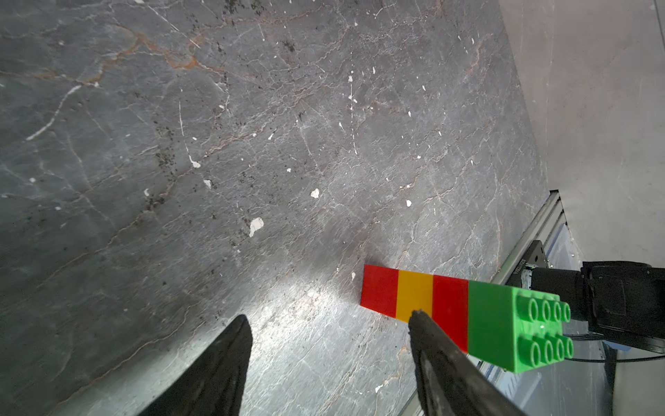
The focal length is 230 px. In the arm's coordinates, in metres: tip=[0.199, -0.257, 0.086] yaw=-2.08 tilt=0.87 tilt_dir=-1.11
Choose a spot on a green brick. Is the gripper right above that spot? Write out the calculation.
Green brick: pixel (518, 340)
Where the gripper would land: (272, 301)
Offset right in the picture ≈ 0.068 m
Offset up in the picture ≈ -0.005 m
Picture right, in the arm's axes = (cos(yaw), sin(yaw)) = (cos(-2.08), sin(-2.08)) = (-0.487, -0.873)
Picture up, in the arm's axes = (-sin(yaw), cos(yaw)) = (0.873, -0.487)
Move = offset right × picture right + offset up × picture up = 0.068 × (-0.487, -0.873) + (-0.005) × (0.873, -0.487) = (-0.037, -0.057) m
Goal = tip + move = (0.199, -0.257) + (-0.037, -0.057) = (0.162, -0.314) m
Length of the move = √((-0.037)² + (-0.057)²) = 0.068 m
Lined up (within 0.02 m)? 0.068 ≥ 0.02, so no
